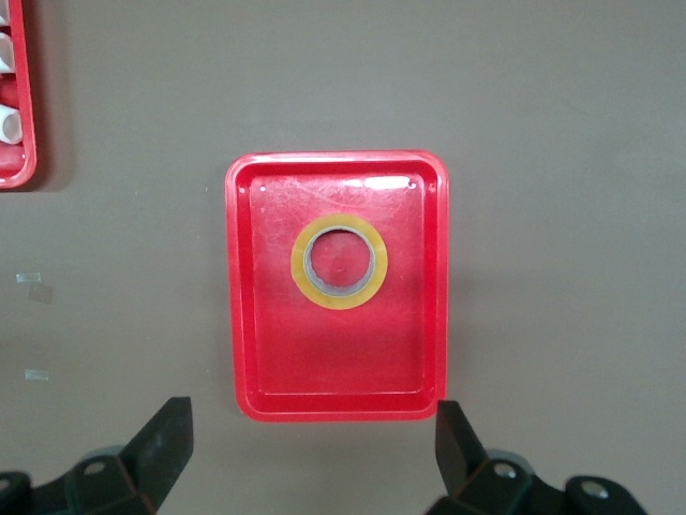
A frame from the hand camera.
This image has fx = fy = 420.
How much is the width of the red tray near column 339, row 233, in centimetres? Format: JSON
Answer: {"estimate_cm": 26.1}
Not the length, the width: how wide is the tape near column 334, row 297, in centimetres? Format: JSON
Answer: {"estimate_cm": 11.0}
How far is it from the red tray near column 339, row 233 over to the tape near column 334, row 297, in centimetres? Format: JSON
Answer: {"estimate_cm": 8.8}
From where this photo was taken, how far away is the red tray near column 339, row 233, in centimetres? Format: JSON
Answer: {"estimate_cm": 52.3}
